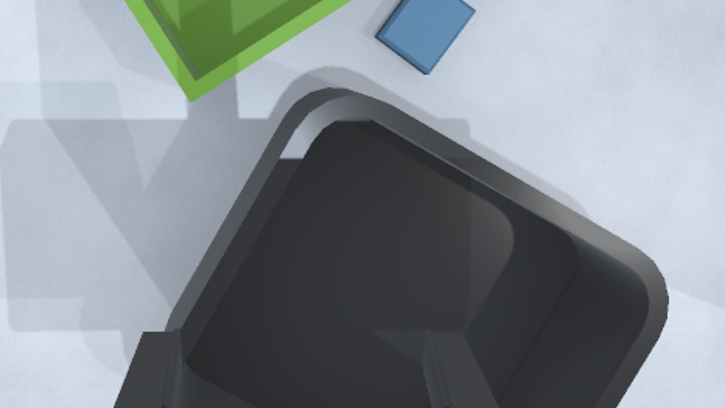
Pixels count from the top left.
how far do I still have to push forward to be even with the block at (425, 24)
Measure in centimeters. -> 13.9 cm
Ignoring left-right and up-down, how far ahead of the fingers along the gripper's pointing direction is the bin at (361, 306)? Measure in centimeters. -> 11.6 cm
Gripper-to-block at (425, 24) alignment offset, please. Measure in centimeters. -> 4.1 cm to the right / 1.0 cm up
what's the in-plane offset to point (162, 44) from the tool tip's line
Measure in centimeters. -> 3.3 cm to the left / 1.7 cm up
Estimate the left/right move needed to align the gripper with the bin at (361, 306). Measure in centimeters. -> 2.3 cm to the right
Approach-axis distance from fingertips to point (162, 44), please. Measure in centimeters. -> 9.9 cm
